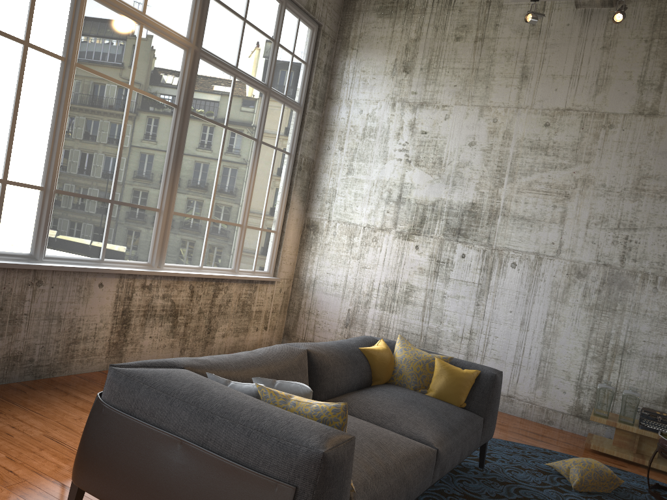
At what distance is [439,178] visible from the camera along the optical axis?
7.15m

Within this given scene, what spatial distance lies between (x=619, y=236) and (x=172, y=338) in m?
4.90

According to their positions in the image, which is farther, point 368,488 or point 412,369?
point 412,369

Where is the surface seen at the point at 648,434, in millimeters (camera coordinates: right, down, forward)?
(2974, 1568, 5453)

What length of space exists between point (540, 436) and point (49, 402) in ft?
15.1

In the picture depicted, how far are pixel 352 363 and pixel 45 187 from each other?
9.25ft

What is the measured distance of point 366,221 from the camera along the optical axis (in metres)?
7.59

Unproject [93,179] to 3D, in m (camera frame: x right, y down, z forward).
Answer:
(-2.08, -0.78, 5.01)

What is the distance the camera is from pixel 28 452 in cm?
346

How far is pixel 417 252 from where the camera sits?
7236 millimetres

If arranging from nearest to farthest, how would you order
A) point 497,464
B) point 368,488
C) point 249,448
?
point 249,448 → point 368,488 → point 497,464

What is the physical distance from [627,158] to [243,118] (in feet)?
13.9

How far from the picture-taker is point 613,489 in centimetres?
462

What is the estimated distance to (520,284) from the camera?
6645 millimetres

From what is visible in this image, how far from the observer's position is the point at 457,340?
22.8 feet

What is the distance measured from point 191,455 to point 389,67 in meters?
6.34

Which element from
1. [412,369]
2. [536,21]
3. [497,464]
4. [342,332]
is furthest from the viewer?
[342,332]

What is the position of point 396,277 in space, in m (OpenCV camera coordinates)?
(0.80, 0.12, 7.35)

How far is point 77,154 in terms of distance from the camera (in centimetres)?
484

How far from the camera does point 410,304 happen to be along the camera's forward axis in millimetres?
7250

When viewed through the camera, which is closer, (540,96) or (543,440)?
(543,440)

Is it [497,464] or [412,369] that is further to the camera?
[497,464]

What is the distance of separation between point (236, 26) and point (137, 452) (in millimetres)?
5080
